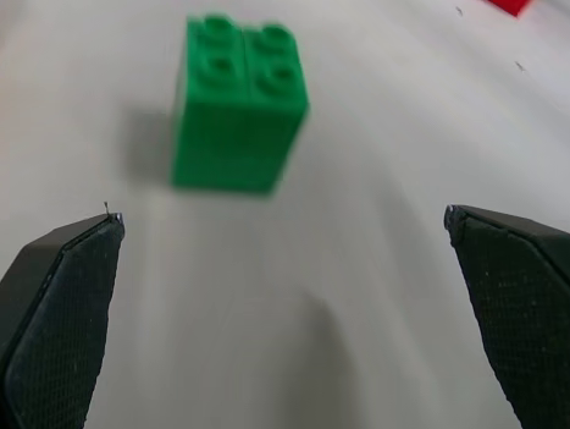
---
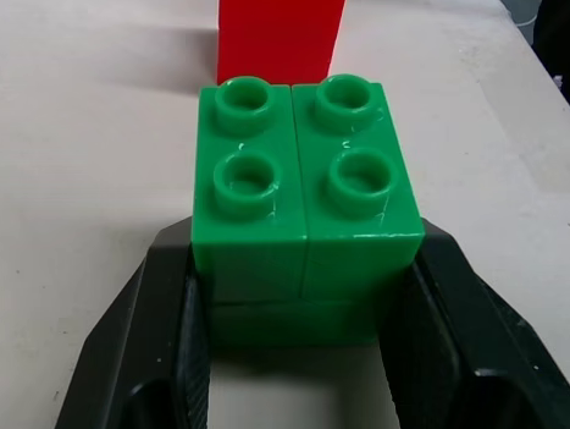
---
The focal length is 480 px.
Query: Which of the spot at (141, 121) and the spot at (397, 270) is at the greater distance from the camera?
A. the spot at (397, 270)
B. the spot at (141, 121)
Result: B
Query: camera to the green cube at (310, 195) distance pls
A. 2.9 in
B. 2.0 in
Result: A
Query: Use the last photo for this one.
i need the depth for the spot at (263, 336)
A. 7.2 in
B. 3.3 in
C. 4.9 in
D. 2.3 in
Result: B
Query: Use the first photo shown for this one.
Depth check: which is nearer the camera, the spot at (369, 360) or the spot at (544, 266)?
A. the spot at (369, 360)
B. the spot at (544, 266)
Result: B
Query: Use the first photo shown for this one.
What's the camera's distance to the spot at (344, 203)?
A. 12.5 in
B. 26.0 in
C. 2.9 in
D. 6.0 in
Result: D
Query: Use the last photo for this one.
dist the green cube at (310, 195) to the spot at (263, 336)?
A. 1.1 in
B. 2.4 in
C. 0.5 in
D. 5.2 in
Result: A
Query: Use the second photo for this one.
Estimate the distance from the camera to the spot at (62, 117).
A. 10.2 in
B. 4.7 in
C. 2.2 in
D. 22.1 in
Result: B
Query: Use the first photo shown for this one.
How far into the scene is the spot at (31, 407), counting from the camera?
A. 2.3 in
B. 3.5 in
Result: A
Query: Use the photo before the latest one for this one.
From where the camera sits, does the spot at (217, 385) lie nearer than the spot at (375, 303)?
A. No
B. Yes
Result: B
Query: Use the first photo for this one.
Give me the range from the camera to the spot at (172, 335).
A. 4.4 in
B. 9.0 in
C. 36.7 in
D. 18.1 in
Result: A
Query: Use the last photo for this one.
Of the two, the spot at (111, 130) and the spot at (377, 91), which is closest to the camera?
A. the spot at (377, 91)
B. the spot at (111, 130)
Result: A
